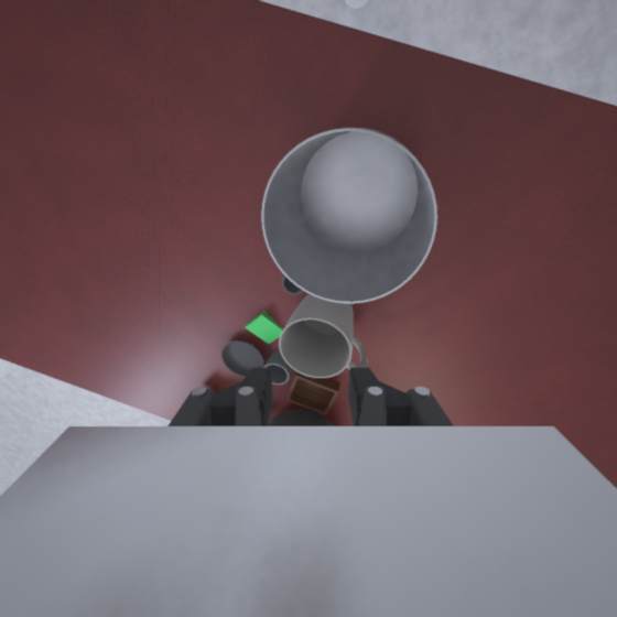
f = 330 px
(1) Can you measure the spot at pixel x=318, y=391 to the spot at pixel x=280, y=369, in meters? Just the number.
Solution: 0.081
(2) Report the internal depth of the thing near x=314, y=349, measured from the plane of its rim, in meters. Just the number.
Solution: 0.092
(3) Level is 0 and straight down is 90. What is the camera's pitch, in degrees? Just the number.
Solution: 57
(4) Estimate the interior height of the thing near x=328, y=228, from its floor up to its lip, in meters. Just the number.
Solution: 0.133
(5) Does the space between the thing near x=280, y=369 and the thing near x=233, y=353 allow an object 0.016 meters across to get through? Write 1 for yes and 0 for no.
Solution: 0
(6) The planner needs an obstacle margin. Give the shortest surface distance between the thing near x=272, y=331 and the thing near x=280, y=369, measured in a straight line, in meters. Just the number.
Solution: 0.019
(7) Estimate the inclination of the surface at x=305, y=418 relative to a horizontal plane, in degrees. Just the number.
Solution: 70
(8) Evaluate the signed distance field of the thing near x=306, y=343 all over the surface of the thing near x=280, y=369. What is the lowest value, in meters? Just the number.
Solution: 0.069
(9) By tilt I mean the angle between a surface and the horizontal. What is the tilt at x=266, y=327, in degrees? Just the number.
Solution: 15
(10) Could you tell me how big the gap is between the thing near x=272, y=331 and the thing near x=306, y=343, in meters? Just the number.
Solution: 0.045
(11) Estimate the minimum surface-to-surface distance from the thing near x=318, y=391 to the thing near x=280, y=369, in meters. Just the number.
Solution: 0.010
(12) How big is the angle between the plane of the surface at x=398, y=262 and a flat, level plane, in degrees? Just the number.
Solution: 88
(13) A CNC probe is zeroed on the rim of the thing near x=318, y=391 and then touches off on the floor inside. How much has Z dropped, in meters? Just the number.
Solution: 0.018
